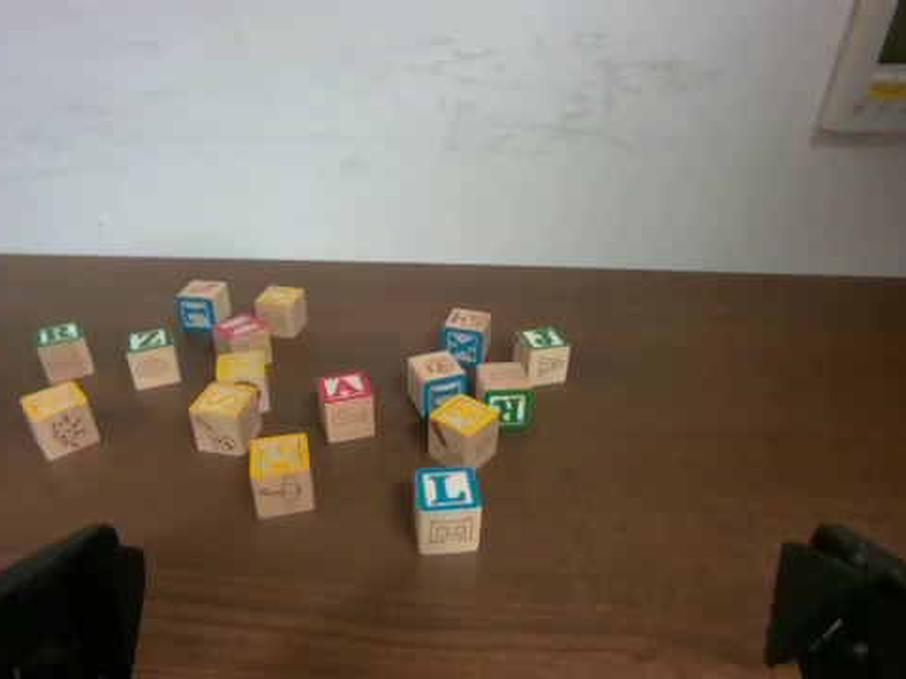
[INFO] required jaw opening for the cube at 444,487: 3.1 cm
